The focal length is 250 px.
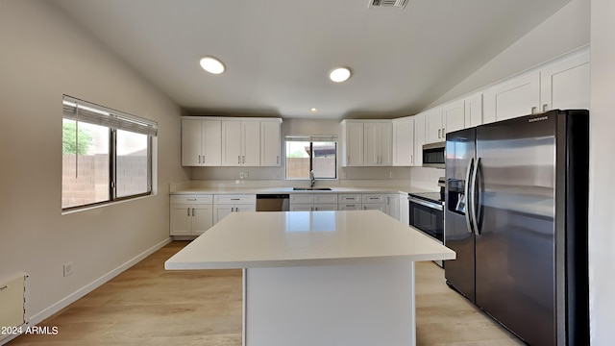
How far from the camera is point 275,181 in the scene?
4738mm

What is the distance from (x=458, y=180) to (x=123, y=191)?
12.3 ft

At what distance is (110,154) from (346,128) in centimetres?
341

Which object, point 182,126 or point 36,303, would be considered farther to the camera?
point 182,126

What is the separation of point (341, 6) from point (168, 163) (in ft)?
10.8

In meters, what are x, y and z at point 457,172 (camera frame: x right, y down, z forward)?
(1.40, 0.00, 2.31)

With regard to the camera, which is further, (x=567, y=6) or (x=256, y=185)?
(x=256, y=185)

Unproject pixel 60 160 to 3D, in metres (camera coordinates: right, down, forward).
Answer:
(-2.12, -0.11, 2.12)

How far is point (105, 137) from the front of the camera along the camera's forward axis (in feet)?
9.11

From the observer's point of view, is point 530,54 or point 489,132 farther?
point 530,54

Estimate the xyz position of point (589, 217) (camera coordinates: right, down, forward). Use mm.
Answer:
(1593, 252, 1403)

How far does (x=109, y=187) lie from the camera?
2.82 meters

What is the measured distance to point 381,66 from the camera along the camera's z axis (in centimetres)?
307

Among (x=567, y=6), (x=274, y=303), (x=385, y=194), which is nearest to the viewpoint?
(x=274, y=303)

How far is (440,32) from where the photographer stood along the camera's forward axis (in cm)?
250

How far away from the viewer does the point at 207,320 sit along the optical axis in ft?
6.69

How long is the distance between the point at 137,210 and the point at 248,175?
6.15 ft

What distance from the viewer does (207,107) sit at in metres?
4.25

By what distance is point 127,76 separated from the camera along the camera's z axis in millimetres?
2932

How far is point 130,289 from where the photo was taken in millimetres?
2521

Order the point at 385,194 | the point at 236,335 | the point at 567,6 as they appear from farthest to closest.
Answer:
the point at 385,194, the point at 567,6, the point at 236,335

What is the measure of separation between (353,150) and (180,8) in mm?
3178

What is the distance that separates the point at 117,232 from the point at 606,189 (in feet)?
13.4
